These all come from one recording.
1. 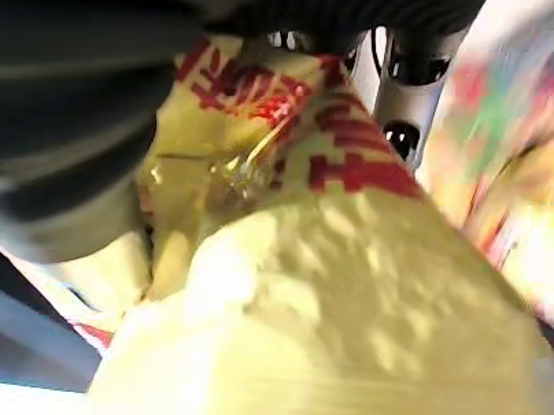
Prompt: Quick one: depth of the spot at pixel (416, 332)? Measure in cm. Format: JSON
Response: {"estimate_cm": 6.6}

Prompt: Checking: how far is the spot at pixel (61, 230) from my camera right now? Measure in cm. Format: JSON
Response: {"estimate_cm": 6.8}

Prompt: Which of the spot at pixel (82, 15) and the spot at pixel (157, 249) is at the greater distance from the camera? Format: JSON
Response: {"estimate": "spot at pixel (157, 249)"}

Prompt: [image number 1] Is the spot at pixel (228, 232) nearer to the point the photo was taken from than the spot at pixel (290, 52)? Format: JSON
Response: {"estimate": true}

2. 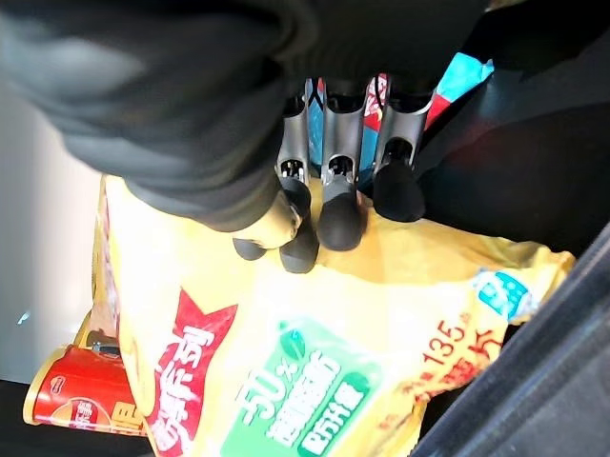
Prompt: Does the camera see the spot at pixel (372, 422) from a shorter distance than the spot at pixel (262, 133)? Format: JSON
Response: {"estimate": false}

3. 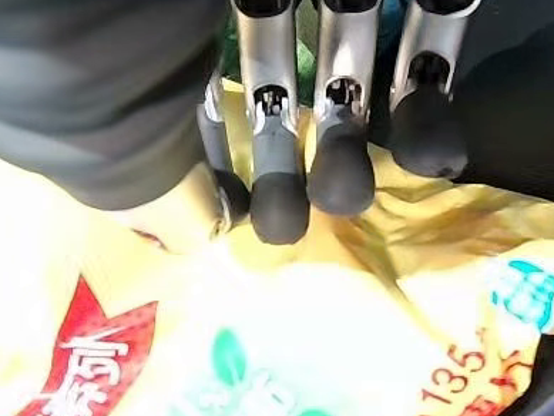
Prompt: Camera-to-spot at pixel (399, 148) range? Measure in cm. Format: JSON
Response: {"estimate_cm": 11.0}

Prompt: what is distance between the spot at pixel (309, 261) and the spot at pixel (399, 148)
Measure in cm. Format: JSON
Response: {"estimate_cm": 3.6}

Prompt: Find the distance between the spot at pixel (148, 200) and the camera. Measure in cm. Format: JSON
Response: {"estimate_cm": 8.0}

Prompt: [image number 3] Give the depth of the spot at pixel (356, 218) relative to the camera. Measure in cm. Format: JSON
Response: {"estimate_cm": 12.3}

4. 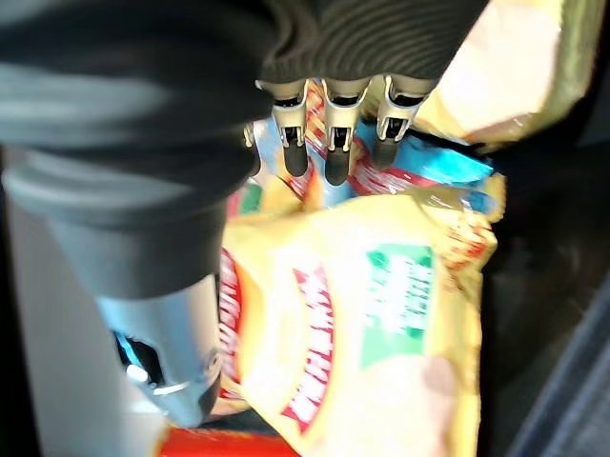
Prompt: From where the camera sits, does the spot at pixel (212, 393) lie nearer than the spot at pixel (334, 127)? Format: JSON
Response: {"estimate": true}

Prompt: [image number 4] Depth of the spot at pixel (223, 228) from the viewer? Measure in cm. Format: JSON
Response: {"estimate_cm": 7.1}

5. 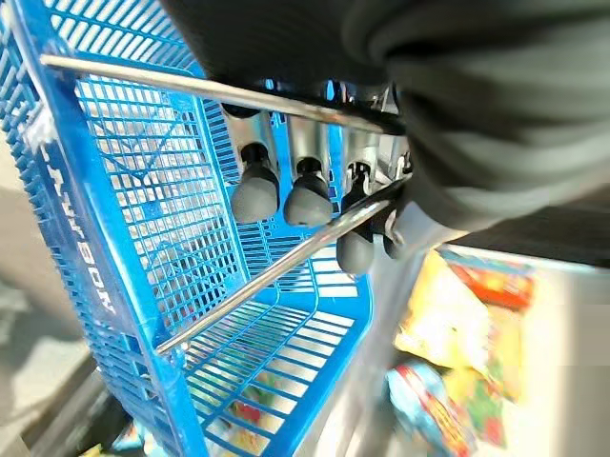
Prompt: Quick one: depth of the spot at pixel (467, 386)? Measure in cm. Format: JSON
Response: {"estimate_cm": 64.5}

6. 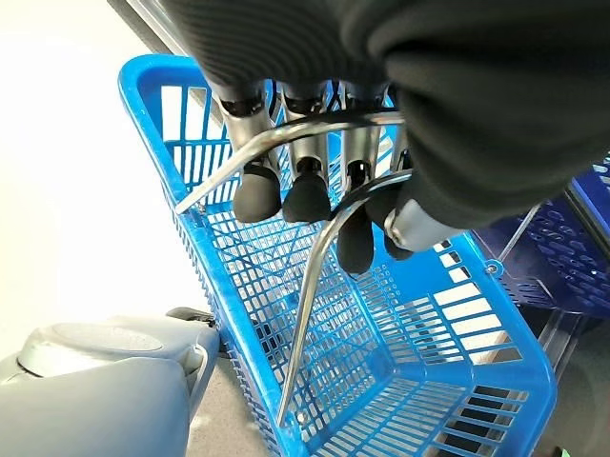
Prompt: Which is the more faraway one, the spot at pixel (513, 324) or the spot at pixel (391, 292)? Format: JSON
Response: {"estimate": "spot at pixel (391, 292)"}

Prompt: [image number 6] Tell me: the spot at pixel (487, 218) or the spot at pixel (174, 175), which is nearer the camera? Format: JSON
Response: {"estimate": "spot at pixel (487, 218)"}

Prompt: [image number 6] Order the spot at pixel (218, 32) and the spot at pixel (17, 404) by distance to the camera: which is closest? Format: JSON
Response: {"estimate": "spot at pixel (218, 32)"}

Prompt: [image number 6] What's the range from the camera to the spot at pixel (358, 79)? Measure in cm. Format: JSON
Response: {"estimate_cm": 9.1}

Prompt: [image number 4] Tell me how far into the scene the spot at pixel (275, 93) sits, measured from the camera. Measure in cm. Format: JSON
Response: {"estimate_cm": 11.4}

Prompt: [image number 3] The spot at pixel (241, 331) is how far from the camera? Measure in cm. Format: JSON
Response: {"estimate_cm": 11.6}

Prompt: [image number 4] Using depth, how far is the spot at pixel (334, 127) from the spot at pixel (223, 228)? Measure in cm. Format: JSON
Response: {"estimate_cm": 9.1}

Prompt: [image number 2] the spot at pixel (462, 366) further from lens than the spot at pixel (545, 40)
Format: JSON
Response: {"estimate": false}

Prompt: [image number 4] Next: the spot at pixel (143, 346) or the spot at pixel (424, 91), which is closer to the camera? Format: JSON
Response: {"estimate": "spot at pixel (143, 346)"}

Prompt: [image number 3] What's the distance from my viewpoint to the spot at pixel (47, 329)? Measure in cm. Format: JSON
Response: {"estimate_cm": 12.7}

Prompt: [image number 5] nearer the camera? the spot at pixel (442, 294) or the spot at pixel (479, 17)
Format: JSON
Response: {"estimate": "spot at pixel (479, 17)"}

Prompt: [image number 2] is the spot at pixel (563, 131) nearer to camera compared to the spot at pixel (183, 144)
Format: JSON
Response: {"estimate": false}

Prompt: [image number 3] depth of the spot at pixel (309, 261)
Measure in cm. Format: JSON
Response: {"estimate_cm": 11.6}

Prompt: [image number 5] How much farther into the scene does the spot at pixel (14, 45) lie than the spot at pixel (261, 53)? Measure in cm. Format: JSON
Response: {"estimate_cm": 8.2}

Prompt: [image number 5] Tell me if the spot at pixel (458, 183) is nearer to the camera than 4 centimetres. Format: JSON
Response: {"estimate": false}

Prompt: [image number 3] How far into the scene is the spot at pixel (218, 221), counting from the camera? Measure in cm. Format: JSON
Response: {"estimate_cm": 10.0}

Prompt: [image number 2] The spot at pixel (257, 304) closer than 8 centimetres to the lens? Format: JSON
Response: {"estimate": false}

